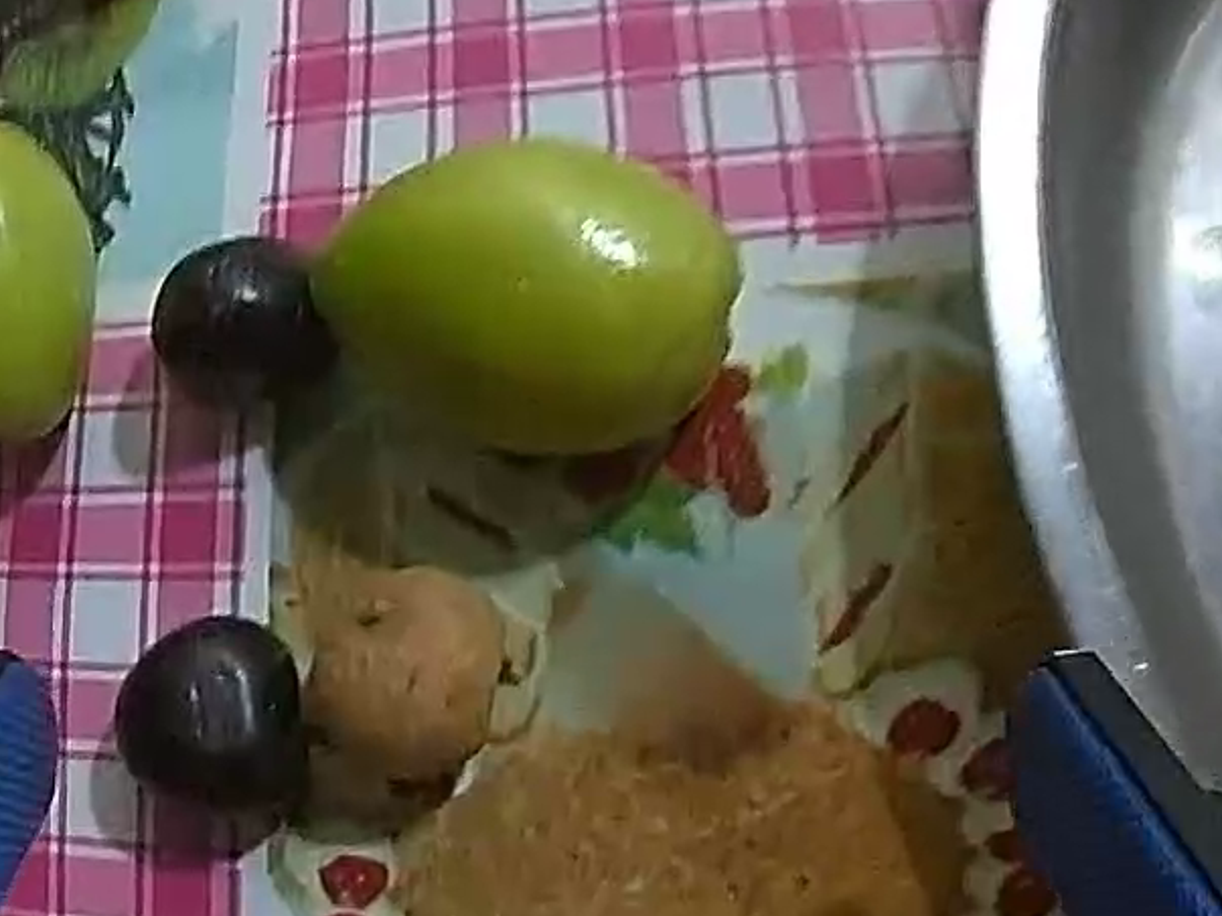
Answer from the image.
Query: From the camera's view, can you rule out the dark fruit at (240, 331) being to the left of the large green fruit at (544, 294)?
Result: no
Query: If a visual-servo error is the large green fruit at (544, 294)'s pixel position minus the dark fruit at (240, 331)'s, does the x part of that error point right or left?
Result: right
